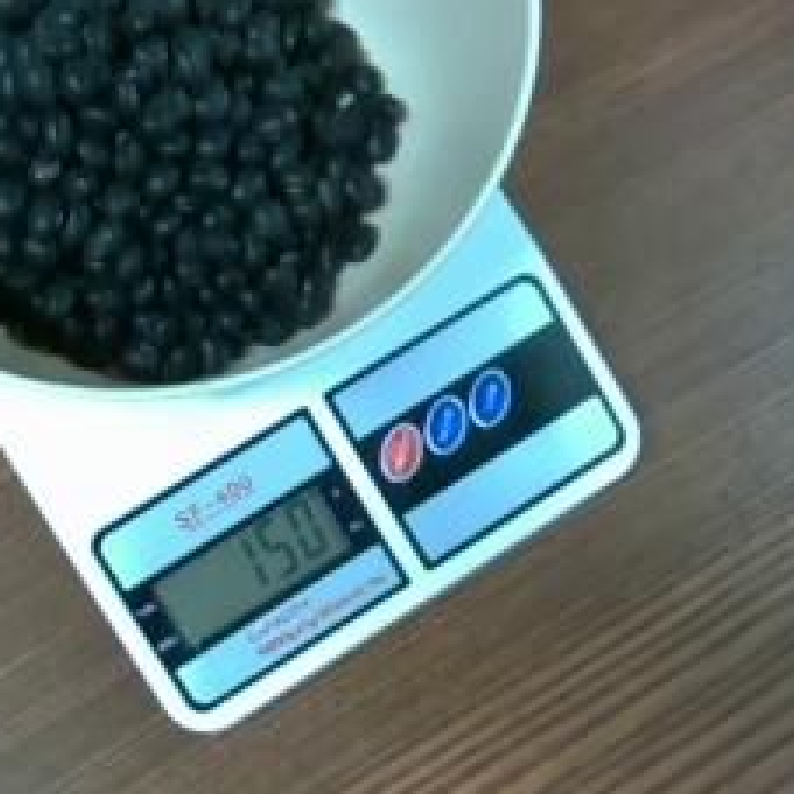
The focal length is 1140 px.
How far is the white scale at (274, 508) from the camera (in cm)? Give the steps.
Actual size: about 15.2 cm
Opposite edges: (75, 566), (552, 273)
Size in the image = sqrt((552 - 75)^2 + (566 - 273)^2) = 560 px
Distance from the camera = focal length * actual size / size in the image = 1140 * 15.2 / 560 = 30.9 cm
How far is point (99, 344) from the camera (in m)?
0.27
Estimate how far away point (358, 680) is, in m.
0.32
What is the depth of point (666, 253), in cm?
33.8
